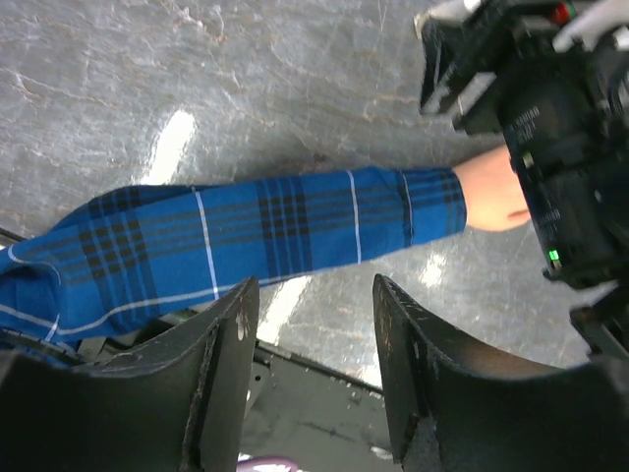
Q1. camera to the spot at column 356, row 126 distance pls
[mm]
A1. about 368 millimetres

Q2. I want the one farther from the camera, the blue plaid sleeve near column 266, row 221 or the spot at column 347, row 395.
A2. the spot at column 347, row 395

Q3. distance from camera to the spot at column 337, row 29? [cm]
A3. about 34.4 centimetres

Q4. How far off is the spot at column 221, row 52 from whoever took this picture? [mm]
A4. about 325 millimetres

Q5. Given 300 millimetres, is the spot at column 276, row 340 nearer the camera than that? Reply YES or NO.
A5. NO

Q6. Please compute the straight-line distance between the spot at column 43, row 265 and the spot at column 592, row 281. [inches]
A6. about 13.4 inches

